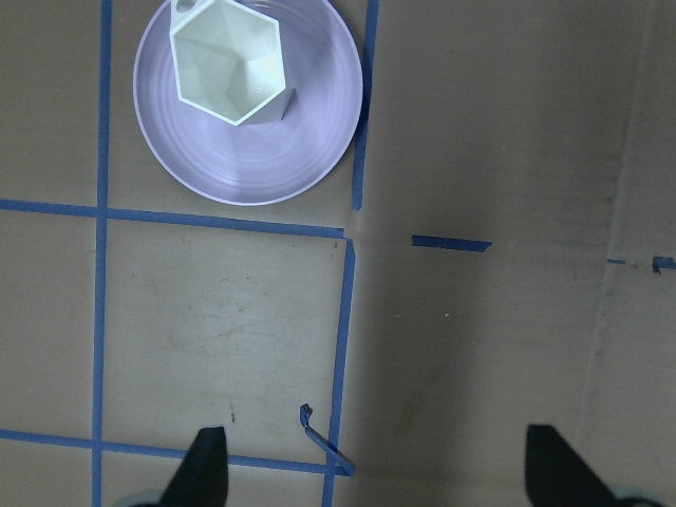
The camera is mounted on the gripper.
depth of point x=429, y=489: 0.497 m.
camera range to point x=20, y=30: 0.448 m.
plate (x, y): x=306, y=148
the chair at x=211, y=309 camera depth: No chair visible.
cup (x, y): x=230, y=66
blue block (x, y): Can't see any blue block.
